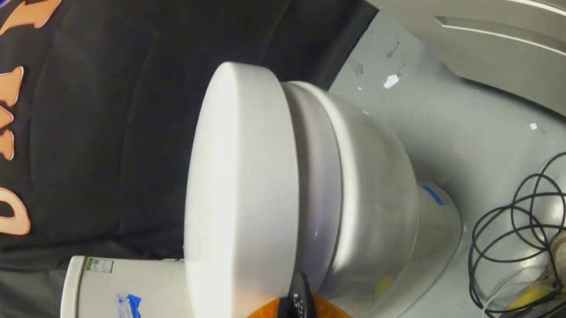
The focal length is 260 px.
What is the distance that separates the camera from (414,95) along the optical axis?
53.9 cm

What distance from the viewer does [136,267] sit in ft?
1.50

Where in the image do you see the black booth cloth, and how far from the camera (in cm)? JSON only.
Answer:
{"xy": [121, 100], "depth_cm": 71.3}

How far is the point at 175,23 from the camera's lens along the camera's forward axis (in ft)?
2.11

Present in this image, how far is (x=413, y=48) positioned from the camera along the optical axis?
54.9 cm

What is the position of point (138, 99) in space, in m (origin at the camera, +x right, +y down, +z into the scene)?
(-0.471, -0.244, 0.739)

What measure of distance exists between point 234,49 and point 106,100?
458 mm

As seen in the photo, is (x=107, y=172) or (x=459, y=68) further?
(x=107, y=172)

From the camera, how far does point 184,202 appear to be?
107.8cm

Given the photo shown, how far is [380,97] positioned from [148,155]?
2.642ft

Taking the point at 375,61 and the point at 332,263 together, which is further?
the point at 375,61

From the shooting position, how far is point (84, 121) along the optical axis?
2.237 feet

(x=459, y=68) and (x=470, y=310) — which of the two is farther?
(x=459, y=68)

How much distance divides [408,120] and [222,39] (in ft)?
2.03

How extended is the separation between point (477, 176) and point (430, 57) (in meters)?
0.34

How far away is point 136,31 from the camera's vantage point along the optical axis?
1.986ft

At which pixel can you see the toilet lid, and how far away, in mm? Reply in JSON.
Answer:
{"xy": [239, 201], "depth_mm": 112}

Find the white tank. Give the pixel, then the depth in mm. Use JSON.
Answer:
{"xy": [121, 316], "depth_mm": 325}

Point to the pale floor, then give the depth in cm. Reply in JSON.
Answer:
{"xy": [476, 138], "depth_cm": 38.2}

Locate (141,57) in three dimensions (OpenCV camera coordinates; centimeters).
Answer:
(-43.8, -38.2, 66.6)

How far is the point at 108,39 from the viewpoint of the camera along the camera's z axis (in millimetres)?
575
